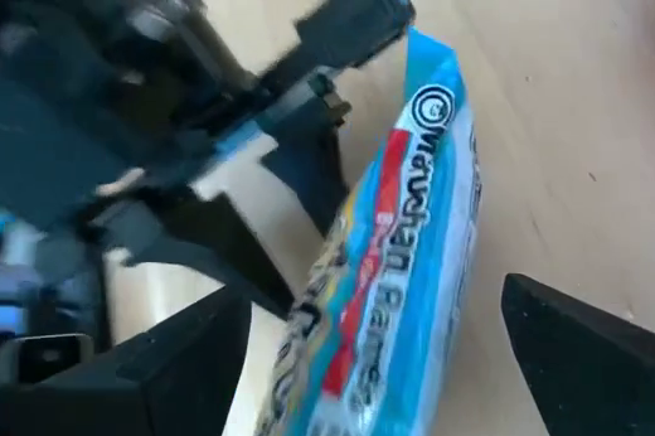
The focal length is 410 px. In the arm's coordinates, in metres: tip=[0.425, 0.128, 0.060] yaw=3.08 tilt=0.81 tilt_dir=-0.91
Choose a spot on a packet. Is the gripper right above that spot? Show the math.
Packet: pixel (367, 347)
Where the gripper would land: (452, 304)
Error right in the image ≈ 0.013 m (measured in the arm's xy plane; from this camera angle, the point appears left of the landing spot)
Error up in the image ≈ -0.010 m
Image right, in the arm's axes = (cos(yaw), sin(yaw)) = (cos(3.08), sin(3.08)) = (-0.998, 0.062)
Image up, in the arm's axes = (-sin(yaw), cos(yaw)) = (-0.062, -0.998)
Move = error right * image right + error up * image up = 0.013 * (-0.998, 0.062) + (-0.010) * (-0.062, -0.998) = (-0.012, 0.011) m
Goal = tip + move = (0.425, 0.128) + (-0.012, 0.011) = (0.413, 0.139) m
Distance to move = sqrt((-0.012)^2 + 0.011^2) = 0.016 m
Lined up (within 0.02 m)? 0.016 < 0.02, so yes
